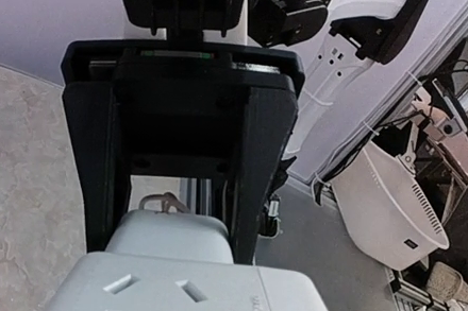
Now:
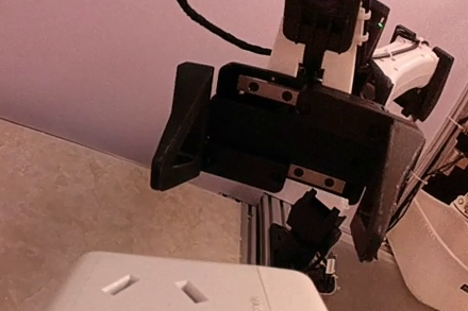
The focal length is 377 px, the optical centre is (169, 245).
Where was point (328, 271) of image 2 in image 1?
[270, 213]
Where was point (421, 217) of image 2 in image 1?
[369, 167]
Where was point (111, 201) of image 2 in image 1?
[43, 131]
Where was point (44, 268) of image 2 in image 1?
out of view
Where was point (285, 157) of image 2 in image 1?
moved
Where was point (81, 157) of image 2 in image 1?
[14, 84]
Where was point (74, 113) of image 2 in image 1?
[10, 36]
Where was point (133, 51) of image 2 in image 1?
out of view
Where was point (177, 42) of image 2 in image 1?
out of view
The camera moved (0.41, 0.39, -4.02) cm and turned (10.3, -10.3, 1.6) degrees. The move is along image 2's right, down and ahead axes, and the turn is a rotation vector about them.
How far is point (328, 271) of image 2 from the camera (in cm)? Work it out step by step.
Same point in image 1: (270, 213)
Lens distortion: too large to triangulate
Estimated depth ≈ 67.3 cm
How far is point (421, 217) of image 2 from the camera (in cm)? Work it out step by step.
Same point in image 1: (369, 167)
Lens distortion: too large to triangulate
Estimated depth ≈ 69.9 cm
